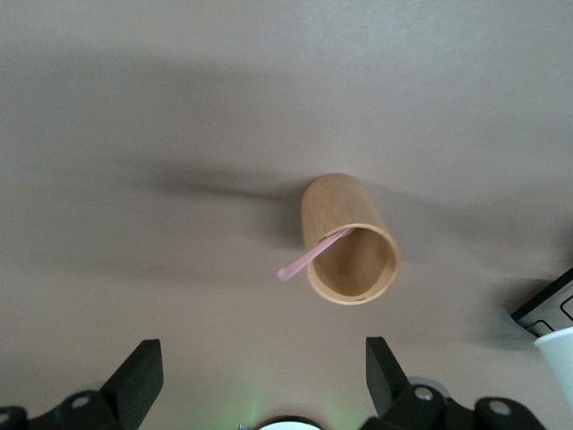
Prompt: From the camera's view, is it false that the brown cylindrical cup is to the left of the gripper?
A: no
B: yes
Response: B: yes

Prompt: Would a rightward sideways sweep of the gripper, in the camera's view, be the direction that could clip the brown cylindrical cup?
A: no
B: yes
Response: B: yes

